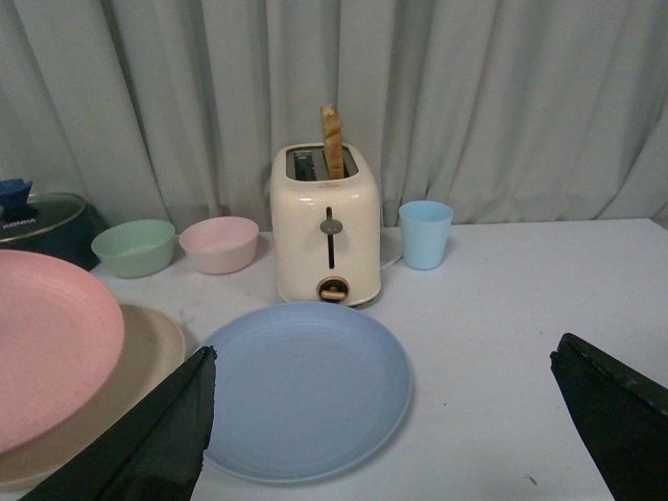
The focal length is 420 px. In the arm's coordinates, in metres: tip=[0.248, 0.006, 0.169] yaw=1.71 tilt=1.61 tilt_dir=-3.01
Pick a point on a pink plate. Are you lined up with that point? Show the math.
Pink plate: pixel (61, 318)
Where the gripper would land if lowered vertically: below the picture
Offset right in the picture ≈ -0.289 m
Offset up in the picture ≈ 0.260 m
Picture right, in the arm's axes = (cos(yaw), sin(yaw)) = (cos(1.71), sin(1.71)) = (-0.139, 0.990)
Picture up, in the arm's axes = (-sin(yaw), cos(yaw)) = (-0.990, -0.139)
Move = offset right × picture right + offset up × picture up = -0.289 × (-0.139, 0.990) + 0.260 × (-0.990, -0.139) = (-0.217, -0.322) m
Target = tip + move = (0.248, 0.006) + (-0.217, -0.322) = (0.031, -0.316) m
Distance to move = √((-0.217)² + (-0.322)²) = 0.388 m
Lined up (within 0.02 m)? 0.388 ≥ 0.02, so no
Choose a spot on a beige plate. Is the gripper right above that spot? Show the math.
Beige plate: pixel (153, 349)
Where the gripper would land if lowered vertically: below the picture
Offset right in the picture ≈ -0.223 m
Offset up in the picture ≈ 0.294 m
Picture right, in the arm's axes = (cos(yaw), sin(yaw)) = (cos(1.71), sin(1.71)) = (-0.139, 0.990)
Picture up, in the arm's axes = (-sin(yaw), cos(yaw)) = (-0.990, -0.139)
Move = offset right × picture right + offset up × picture up = -0.223 × (-0.139, 0.990) + 0.294 × (-0.990, -0.139) = (-0.260, -0.262) m
Target = tip + move = (0.248, 0.006) + (-0.260, -0.262) = (-0.012, -0.256) m
Distance to move = √((-0.260)² + (-0.262)²) = 0.369 m
Lined up (within 0.02 m)? 0.369 ≥ 0.02, so no
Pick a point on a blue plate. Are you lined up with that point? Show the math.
Blue plate: pixel (314, 375)
Where the gripper would land if lowered vertically: below the picture
Offset right in the picture ≈ -0.036 m
Offset up in the picture ≈ 0.252 m
Picture right, in the arm's axes = (cos(yaw), sin(yaw)) = (cos(1.71), sin(1.71)) = (-0.139, 0.990)
Picture up, in the arm's axes = (-sin(yaw), cos(yaw)) = (-0.990, -0.139)
Move = offset right × picture right + offset up × picture up = -0.036 × (-0.139, 0.990) + 0.252 × (-0.990, -0.139) = (-0.244, -0.071) m
Target = tip + move = (0.248, 0.006) + (-0.244, -0.071) = (0.004, -0.065) m
Distance to move = √((-0.244)² + (-0.071)²) = 0.254 m
Lined up (within 0.02 m)? 0.254 ≥ 0.02, so no
